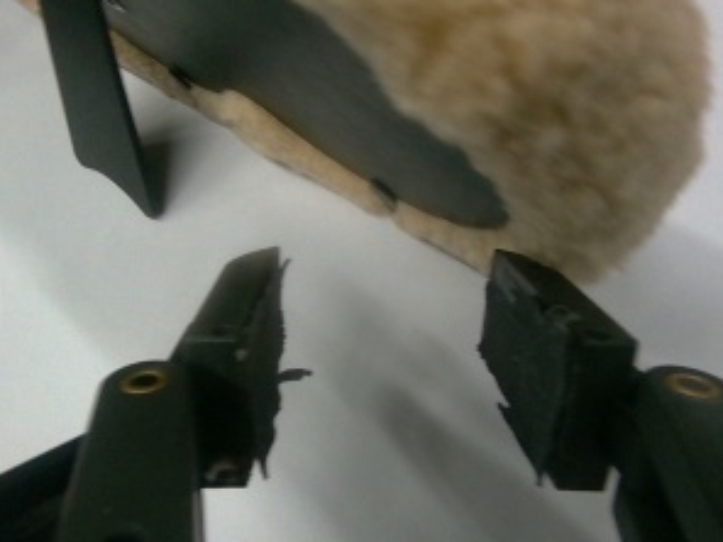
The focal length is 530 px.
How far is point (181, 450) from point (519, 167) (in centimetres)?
5.0

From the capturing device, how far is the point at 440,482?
0.13m

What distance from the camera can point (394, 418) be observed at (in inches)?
5.42

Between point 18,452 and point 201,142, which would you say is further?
point 201,142

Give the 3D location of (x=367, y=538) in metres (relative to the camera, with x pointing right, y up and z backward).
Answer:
(0.001, -0.063, -0.126)

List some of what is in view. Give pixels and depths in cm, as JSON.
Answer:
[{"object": "fleece", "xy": [548, 86], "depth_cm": 5.3}]

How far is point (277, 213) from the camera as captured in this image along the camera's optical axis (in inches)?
6.83

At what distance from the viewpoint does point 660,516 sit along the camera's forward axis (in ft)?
0.22

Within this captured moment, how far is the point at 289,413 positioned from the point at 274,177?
0.267 feet

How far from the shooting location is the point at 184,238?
0.17 metres

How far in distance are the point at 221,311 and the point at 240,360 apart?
0.035 feet

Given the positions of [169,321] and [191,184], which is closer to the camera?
[169,321]

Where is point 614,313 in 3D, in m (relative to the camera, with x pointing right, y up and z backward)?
(0.066, -0.011, -0.143)

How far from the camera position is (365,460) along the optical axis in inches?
5.27

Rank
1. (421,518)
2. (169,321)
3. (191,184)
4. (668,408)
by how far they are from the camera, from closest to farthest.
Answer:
1. (668,408)
2. (421,518)
3. (169,321)
4. (191,184)

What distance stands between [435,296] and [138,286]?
94 mm

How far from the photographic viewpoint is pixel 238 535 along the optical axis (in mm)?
129

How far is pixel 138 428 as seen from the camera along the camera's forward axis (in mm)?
60
